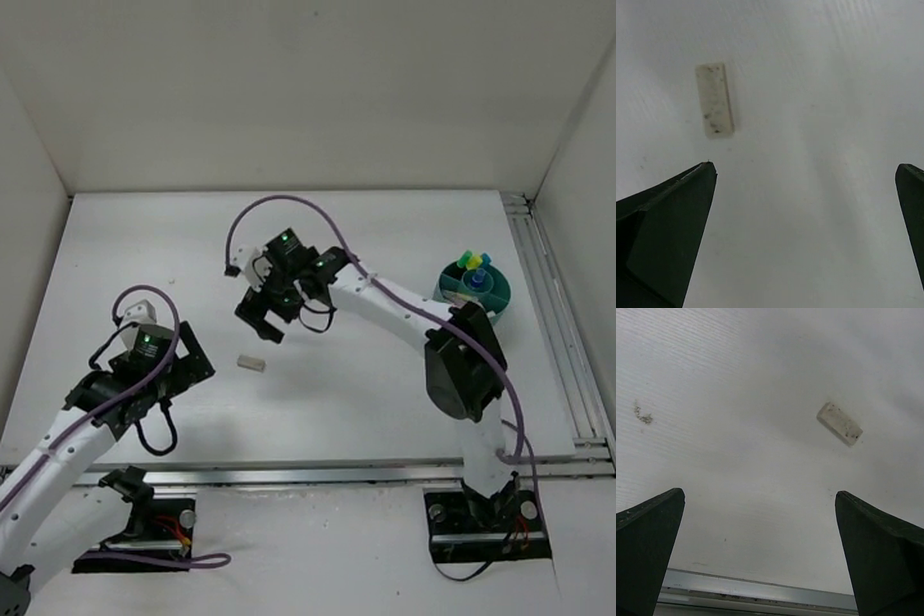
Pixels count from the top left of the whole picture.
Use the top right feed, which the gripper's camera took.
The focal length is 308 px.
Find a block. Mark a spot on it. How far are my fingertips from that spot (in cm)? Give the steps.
Where the fingertips would meet: at (804, 169), depth ≈ 14.9 cm
Block: at (716, 98), depth ≈ 22.6 cm
Forward = object depth - fingertip depth = 22.6 - 14.9 = 7.7 cm
Right of the fingertips ≈ -6.5 cm
Down from the fingertips ≈ -4.2 cm
Total distance = √(forward² + right² + down²) = √(7.7² + (-6.5)² + (-4.2)²) = 10.9 cm
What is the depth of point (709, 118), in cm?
22.9
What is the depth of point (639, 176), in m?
0.25
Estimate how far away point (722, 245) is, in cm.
26.0
